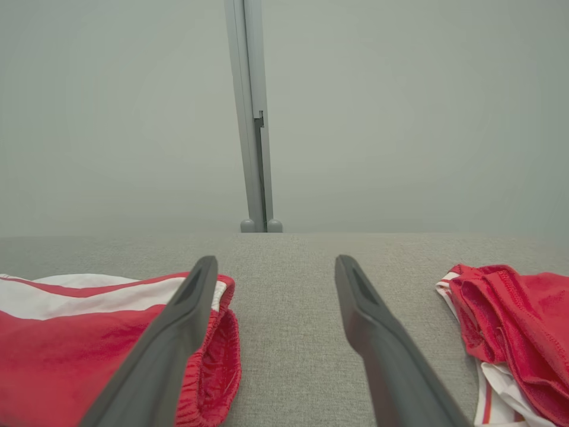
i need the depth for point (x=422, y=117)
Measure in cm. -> 65.0
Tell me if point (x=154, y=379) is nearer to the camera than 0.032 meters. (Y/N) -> N.
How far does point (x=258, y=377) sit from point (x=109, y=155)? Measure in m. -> 0.742
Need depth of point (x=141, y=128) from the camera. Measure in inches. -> 27.8
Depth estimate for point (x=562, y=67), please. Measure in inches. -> 23.2
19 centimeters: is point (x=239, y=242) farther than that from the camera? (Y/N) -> Y.
